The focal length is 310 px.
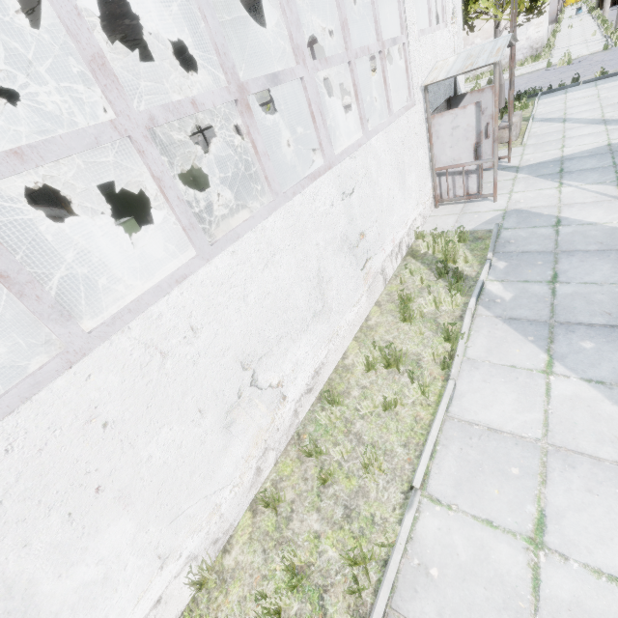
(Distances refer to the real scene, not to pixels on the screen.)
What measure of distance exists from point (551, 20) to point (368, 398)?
42090 mm

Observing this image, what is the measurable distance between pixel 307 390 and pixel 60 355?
3.08 m

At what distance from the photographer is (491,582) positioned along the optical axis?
8.53ft

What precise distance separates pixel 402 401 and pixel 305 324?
1.66 metres

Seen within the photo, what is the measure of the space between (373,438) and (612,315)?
3.68 meters

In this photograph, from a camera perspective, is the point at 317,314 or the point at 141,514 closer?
the point at 141,514

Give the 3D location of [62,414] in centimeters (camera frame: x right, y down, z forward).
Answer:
(-174, 75, 218)

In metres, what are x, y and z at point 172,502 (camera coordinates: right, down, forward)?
(-1.30, 1.84, 2.94)

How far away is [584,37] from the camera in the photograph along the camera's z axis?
84.7 ft

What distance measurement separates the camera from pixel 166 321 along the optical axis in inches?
108

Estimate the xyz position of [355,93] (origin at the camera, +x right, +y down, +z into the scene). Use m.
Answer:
(0.77, -3.53, 5.05)

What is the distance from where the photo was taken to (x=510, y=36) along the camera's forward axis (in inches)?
269

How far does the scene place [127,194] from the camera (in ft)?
39.8

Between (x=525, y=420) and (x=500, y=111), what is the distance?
643 inches

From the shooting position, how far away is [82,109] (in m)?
16.9

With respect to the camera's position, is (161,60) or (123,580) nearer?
(123,580)

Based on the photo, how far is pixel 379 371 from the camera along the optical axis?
4.78 meters

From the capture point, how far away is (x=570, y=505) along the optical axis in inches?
111

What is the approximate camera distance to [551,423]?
3.42 meters

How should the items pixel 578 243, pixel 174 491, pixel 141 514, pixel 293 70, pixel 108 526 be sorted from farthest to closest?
pixel 578 243, pixel 293 70, pixel 174 491, pixel 141 514, pixel 108 526

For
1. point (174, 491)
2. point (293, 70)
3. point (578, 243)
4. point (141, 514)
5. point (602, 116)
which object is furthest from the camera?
point (602, 116)

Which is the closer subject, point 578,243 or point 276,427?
point 276,427

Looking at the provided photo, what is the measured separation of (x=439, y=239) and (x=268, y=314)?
15.8ft
